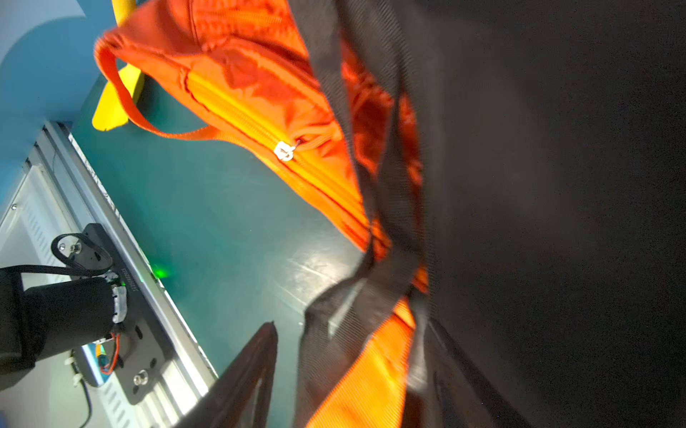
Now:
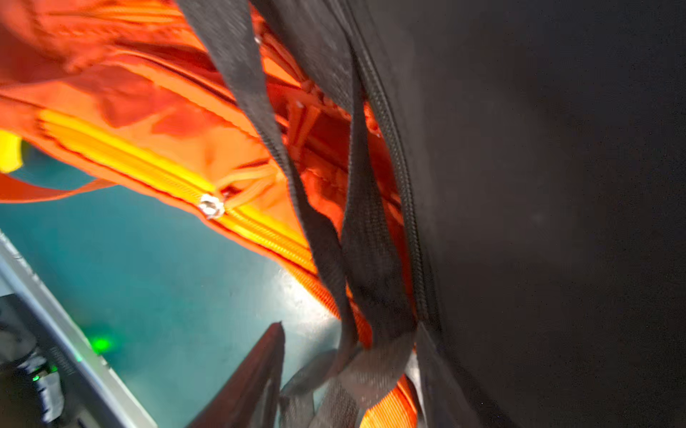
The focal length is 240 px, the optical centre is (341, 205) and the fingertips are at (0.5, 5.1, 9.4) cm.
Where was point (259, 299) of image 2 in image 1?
[292, 246]
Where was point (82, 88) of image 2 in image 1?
[216, 60]
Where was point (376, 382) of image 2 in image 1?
[383, 299]
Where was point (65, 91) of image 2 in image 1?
[205, 61]
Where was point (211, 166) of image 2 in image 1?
[289, 123]
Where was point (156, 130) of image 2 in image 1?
[257, 94]
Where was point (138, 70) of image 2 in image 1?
[249, 54]
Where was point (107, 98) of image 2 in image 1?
[229, 69]
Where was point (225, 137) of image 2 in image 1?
[300, 106]
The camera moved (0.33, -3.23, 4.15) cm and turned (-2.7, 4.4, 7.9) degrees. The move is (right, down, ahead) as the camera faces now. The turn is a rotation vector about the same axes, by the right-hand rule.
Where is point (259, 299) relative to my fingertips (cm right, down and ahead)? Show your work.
In image 1: (292, 246)
Lens distortion: small
Corrected for the turn = (292, 246) rotated by (2.7, -4.4, -7.9) degrees = (278, 243)
Disparity in y = 243 - 299 = -56 px
Pixels from centre = 243 - 205 = 38 px
Depth = (focal length * move down - pixels from centre * move ahead) / disparity = (240 * (-3.23) - 38 * 4.15) / (-56) = (-775.2 - 157.7) / (-56) = -932.9 / (-56) = 16.7 cm
Right of the camera ≈ -5.8 cm
Down from the camera ≈ 6.1 cm
Offset = (right, down, depth) - fingertips = (-5.8, 6.1, 16.7) - (0.5, 5.1, 9.4) = (-6.3, 1.0, 7.3) cm
Would closing now pinch that exact spot? no
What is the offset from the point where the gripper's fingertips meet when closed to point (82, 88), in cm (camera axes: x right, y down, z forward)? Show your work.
In image 1: (216, 60)
Lens distortion: small
Corrected for the turn = (216, 60) rotated by (2.7, -4.4, -7.9) degrees = (166, 58)
Disparity in x = 166 - 82 = 84 px
Pixels from centre = 166 - 341 = -175 px
Depth = (focal length * move right - pixels from centre * move ahead) / disparity = (240 * 0.33 - (-175) * 4.15) / 84 = (79.2 - (-726.25)) / 84 = 805.45 / 84 = 9.6 cm
Right of the camera ≈ -10.4 cm
Down from the camera ≈ -4.3 cm
Offset = (right, down, depth) - fingertips = (-10.4, -4.3, 9.6) - (0.5, 5.1, 9.4) = (-10.9, -9.4, 0.2) cm
Would closing now pinch that exact spot? no
